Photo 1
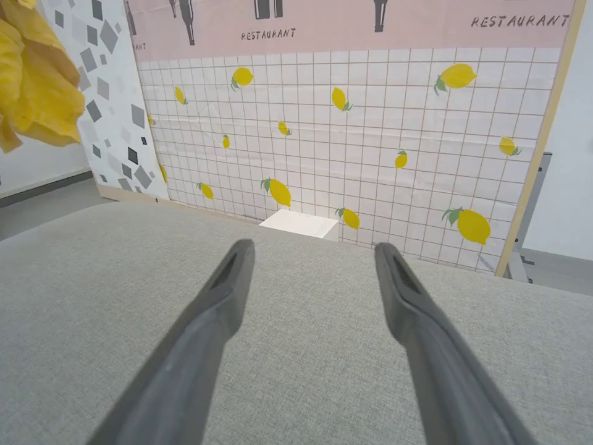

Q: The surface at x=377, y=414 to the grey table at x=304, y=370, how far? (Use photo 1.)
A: Around 6.1 cm, point to point.
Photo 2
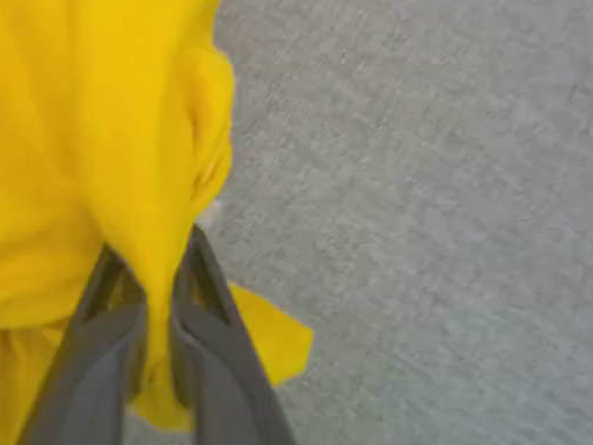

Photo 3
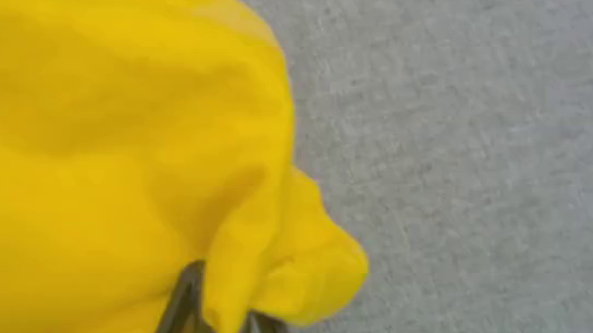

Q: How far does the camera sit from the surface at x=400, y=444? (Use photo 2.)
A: 13.2 cm or so.
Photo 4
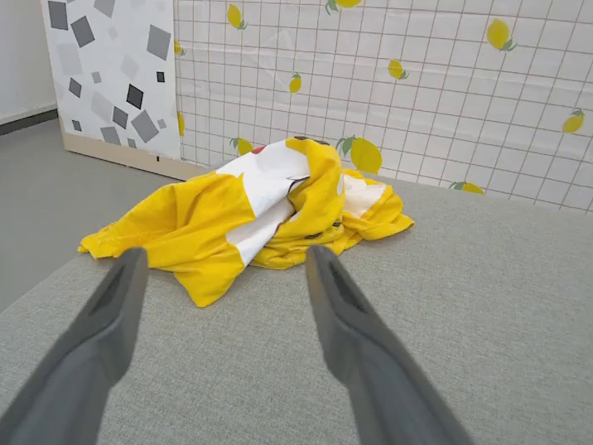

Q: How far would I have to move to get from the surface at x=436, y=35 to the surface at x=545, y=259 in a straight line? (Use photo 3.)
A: Roughly 6.0 cm in a straight line.
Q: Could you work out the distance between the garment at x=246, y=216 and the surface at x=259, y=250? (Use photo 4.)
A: Roughly 3.6 cm in a straight line.
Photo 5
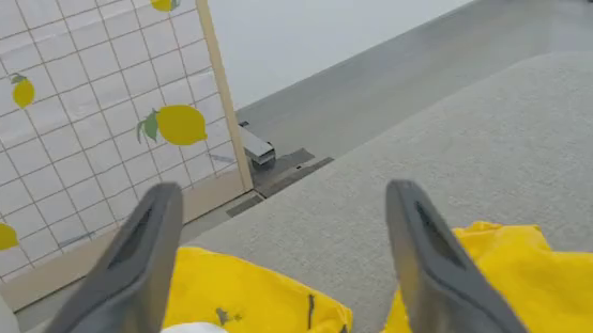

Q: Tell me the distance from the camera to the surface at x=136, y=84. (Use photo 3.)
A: The depth is 11.3 cm.
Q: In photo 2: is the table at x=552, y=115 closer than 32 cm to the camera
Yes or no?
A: Yes
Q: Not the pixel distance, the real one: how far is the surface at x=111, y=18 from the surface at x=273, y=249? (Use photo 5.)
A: I get 51.3 cm.
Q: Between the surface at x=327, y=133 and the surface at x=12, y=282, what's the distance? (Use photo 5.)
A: Somewhere around 68.9 cm.
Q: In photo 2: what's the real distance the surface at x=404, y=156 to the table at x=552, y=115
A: Around 3.8 cm.
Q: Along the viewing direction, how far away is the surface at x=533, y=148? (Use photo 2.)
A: Depth: 15.2 cm.
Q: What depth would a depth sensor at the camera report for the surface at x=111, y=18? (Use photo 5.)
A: It's 73.6 cm away.
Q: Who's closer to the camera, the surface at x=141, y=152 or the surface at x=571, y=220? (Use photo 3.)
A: It looks like the surface at x=141, y=152 is nearer.
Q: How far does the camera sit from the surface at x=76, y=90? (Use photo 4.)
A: I'd say 125.4 cm.
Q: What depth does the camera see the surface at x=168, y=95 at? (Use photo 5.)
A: Its depth is about 83.9 cm.
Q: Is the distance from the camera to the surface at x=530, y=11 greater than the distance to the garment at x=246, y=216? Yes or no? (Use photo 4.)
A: Yes
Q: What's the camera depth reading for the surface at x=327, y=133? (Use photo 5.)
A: About 117.3 cm.
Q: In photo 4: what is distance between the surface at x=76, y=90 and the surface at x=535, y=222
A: It's about 133.1 cm.
